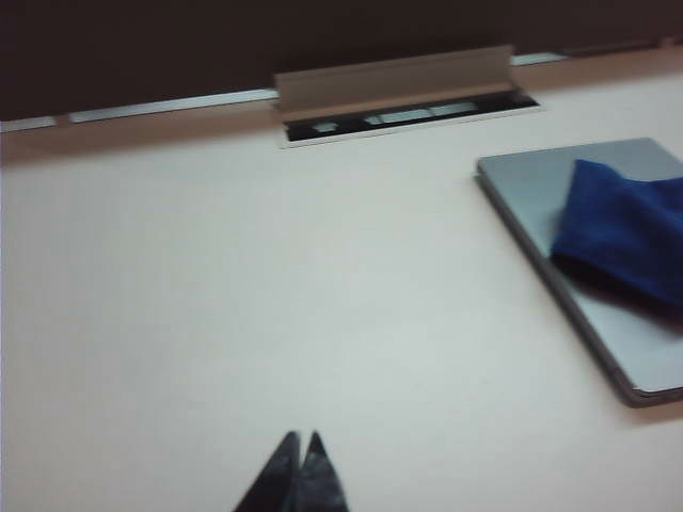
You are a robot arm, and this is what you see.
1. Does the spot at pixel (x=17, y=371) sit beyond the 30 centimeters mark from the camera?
yes
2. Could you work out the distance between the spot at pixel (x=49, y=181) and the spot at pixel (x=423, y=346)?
52.6 centimeters
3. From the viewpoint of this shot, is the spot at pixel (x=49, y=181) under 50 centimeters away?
no
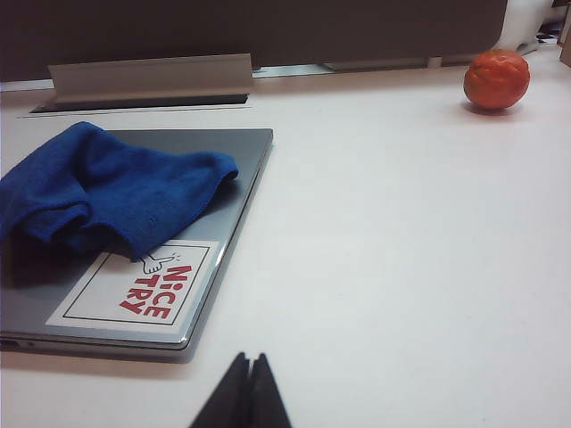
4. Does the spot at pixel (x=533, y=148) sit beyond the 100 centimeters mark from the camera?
no
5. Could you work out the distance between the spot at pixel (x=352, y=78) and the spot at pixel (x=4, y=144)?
56.3 centimeters
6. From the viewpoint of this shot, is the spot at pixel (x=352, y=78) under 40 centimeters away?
no
